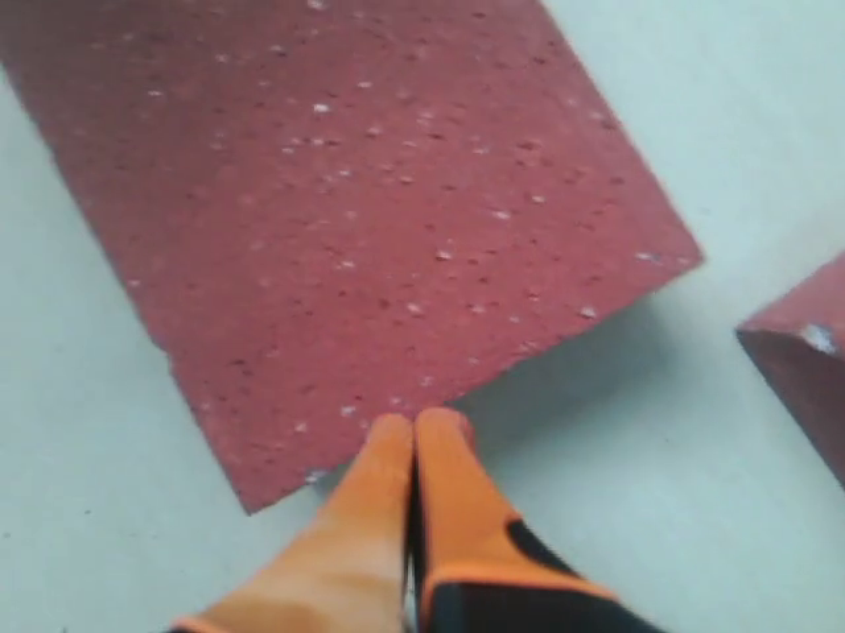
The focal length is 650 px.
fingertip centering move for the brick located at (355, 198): Left by 0.6 inches / up by 1.5 inches.
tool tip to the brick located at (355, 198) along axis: 1.8 inches.
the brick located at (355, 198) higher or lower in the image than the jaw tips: Higher.
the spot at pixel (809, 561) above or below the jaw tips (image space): Below.
